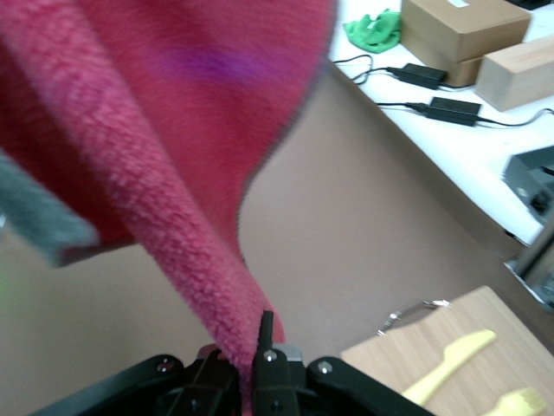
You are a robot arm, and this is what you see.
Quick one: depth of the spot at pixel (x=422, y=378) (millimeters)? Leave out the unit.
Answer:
415
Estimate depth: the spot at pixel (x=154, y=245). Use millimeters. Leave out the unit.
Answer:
104
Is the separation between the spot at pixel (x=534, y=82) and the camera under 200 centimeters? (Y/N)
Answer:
Y
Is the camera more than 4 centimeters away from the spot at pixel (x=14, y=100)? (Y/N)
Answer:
Y
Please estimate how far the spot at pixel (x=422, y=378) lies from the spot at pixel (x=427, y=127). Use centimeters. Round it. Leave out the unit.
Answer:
51
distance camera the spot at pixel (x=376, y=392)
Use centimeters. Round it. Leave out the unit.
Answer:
10
